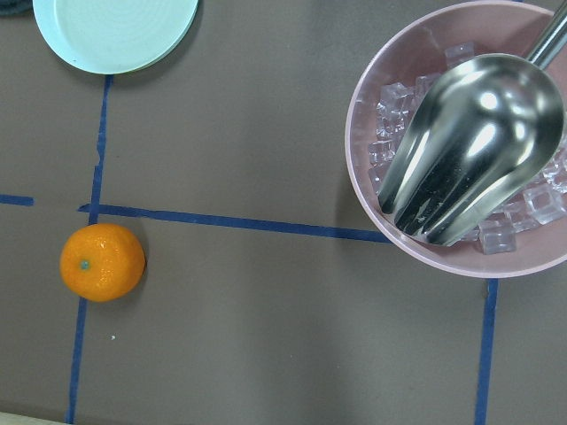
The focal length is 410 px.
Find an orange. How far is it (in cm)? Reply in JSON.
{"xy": [103, 260], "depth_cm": 37.4}
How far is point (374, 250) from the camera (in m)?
0.393
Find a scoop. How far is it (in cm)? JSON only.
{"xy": [485, 128], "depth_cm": 30.2}
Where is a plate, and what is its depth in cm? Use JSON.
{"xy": [99, 35], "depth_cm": 43.9}
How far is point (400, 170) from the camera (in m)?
0.318
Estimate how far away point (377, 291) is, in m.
0.391
